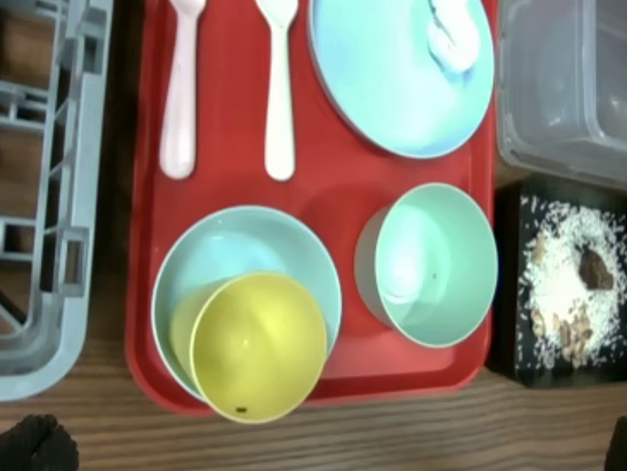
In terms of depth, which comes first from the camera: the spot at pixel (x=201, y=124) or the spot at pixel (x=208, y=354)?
the spot at pixel (x=208, y=354)
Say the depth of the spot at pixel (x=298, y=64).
40.4 cm
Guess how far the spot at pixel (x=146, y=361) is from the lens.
33.3 cm
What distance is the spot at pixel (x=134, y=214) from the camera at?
33.7 cm
